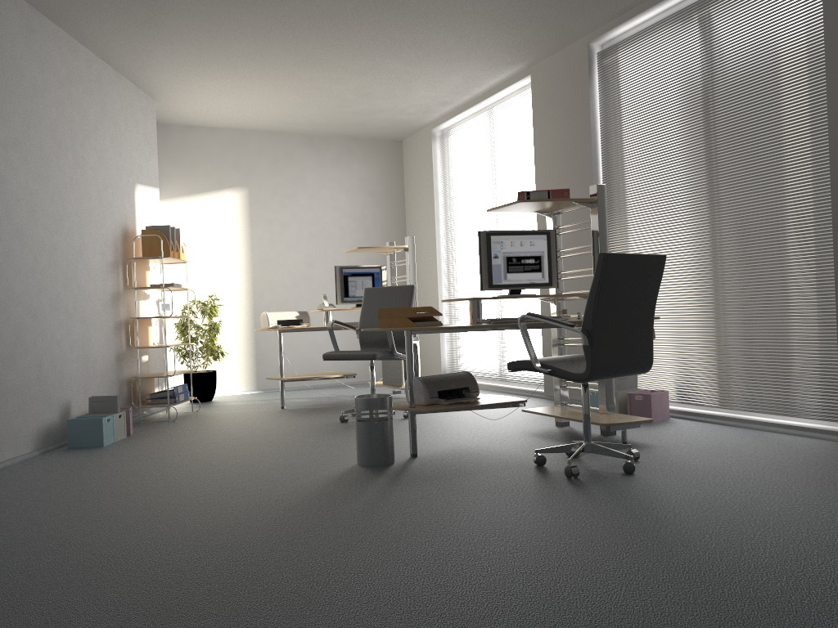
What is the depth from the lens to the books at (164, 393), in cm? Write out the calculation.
Edges: (148, 398), (188, 387)
Actual size across the line of sight ≈ 36.1 cm
Size in the image = sqrt((188 - 148)^2 + (398 - 387)^2) = 41 px
Focal length ≈ 730 px
Distance = focal length * actual size / size in the image = 730 * 36.1 / 41 = 642.8 cm
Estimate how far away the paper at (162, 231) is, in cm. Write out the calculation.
Edges: (145, 226), (173, 248)
Actual size across the line of sight ≈ 30.5 cm
Size in the image = sqrt((173 - 145)^2 + (248 - 226)^2) = 36 px
Distance = focal length * actual size / size in the image = 730 * 30.5 / 36 = 618.5 cm
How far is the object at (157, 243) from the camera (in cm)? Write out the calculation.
Edges: (141, 241), (175, 241)
Actual size across the line of sight ≈ 29.7 cm
Size in the image = 175 - 141 = 34 px
Distance = focal length * actual size / size in the image = 730 * 29.7 / 34 = 637.7 cm
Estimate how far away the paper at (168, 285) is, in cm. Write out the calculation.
Edges: (149, 285), (182, 285)
Actual size across the line of sight ≈ 29.6 cm
Size in the image = 182 - 149 = 33 px
Distance = focal length * actual size / size in the image = 730 * 29.6 / 33 = 654.8 cm
